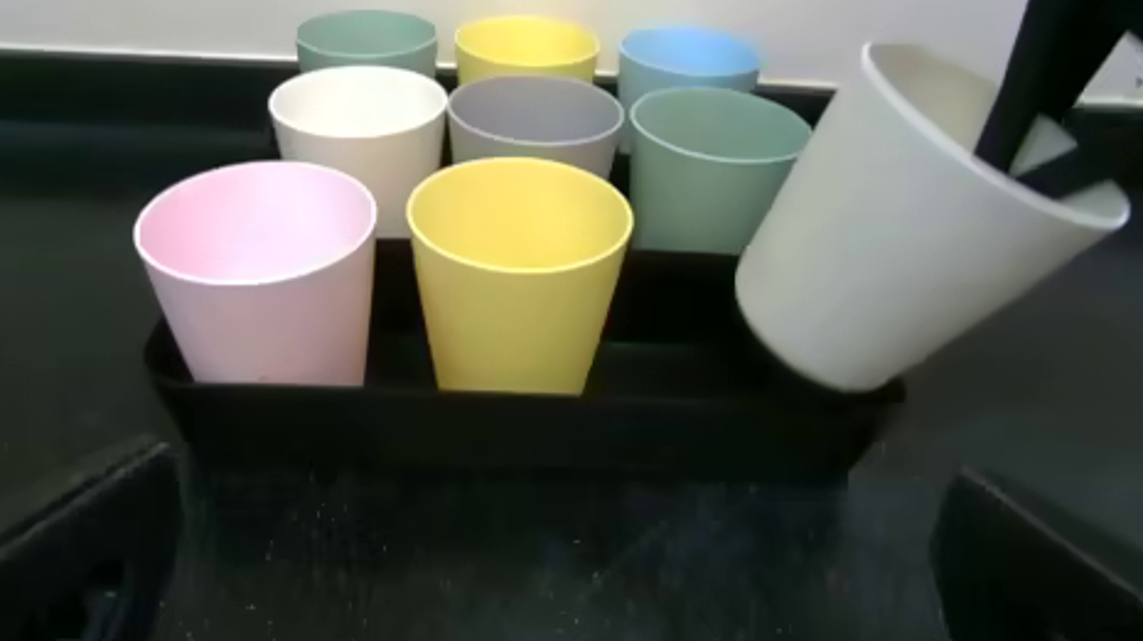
Q: Imagine a barrier running down the right edge of the frame. Which would be nearer to it sideways, the yellow cup at pixel (519, 219) or the pink cup at pixel (256, 232)?
A: the yellow cup
Q: If you sort the yellow cup at pixel (519, 219) and the pink cup at pixel (256, 232) by x ascending, which is at index 0, the pink cup at pixel (256, 232) or the yellow cup at pixel (519, 219)?
A: the pink cup
